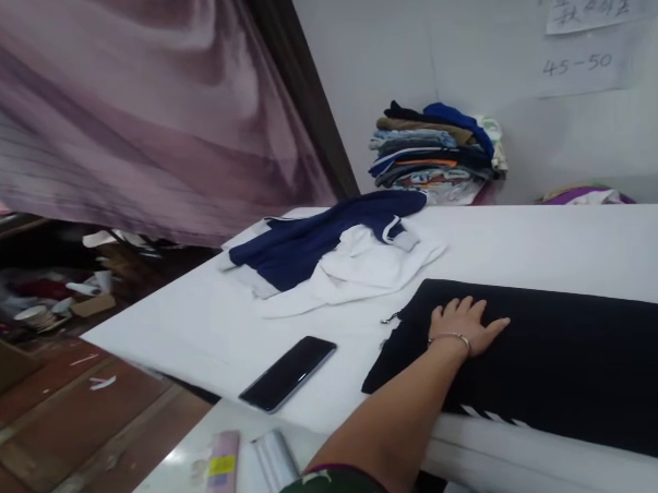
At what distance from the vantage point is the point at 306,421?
45.1cm

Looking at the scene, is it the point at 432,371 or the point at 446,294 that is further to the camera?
the point at 446,294

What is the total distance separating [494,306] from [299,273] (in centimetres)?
42.3

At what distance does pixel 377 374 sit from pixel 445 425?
122 millimetres

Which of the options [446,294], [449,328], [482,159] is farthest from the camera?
[482,159]

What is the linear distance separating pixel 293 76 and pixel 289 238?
1.552 meters

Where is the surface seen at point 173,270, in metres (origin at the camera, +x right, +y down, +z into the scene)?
(-0.976, 0.220, 2.398)

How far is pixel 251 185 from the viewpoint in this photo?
5.614ft

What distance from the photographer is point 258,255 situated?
916mm

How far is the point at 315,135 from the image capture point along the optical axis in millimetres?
2149

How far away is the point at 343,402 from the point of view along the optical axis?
1.491ft

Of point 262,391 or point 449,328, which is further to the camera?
point 262,391

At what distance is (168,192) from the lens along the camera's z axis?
147.1 cm

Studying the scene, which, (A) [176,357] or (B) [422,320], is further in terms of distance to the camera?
(A) [176,357]

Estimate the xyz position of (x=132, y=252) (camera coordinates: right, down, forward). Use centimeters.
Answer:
(-118.4, 6.2, 237.0)

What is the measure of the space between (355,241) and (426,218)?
0.282m

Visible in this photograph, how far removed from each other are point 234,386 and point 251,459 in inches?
8.91

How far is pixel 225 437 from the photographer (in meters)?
0.692

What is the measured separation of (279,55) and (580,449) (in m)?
2.255

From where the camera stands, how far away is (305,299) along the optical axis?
0.704 meters

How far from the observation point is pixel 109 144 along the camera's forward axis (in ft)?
4.301

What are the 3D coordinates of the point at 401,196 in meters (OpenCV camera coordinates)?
(0.225, -0.202, 1.037)

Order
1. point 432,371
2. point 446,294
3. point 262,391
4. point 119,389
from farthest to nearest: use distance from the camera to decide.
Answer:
point 119,389, point 446,294, point 262,391, point 432,371
